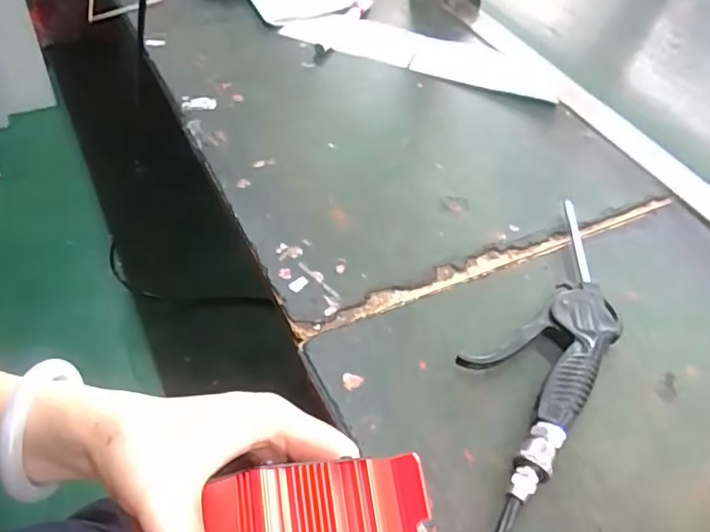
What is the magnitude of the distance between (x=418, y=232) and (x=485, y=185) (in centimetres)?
8.7

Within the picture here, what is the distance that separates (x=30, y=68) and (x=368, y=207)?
1272 mm

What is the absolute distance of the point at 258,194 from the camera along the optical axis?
1.725ft

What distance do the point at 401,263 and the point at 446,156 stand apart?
14.5 cm

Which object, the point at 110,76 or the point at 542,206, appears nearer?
the point at 542,206

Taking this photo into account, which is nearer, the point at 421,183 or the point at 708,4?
the point at 421,183

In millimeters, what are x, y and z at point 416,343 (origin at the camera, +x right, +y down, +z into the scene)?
(46, 58, 438)

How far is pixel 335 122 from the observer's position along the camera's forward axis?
1.929 ft

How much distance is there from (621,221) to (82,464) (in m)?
0.482

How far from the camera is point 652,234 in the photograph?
54.0 cm

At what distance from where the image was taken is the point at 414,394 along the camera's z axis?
0.414 metres

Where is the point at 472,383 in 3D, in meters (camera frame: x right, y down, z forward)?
(0.083, 0.083, 0.420)

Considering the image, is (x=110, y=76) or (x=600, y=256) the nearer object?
(x=600, y=256)

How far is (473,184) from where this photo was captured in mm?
550

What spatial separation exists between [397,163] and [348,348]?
22.3 cm

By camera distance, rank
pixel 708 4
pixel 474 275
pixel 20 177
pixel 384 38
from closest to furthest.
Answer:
pixel 474 275
pixel 384 38
pixel 708 4
pixel 20 177

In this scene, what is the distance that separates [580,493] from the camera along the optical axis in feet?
1.246

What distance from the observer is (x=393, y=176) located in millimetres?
564

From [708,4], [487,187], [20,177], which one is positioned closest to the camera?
[487,187]

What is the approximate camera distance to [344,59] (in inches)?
26.66

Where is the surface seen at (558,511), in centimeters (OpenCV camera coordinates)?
(12.6, 15.3, 37.1)

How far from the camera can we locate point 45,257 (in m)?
1.321

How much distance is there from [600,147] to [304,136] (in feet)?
0.974
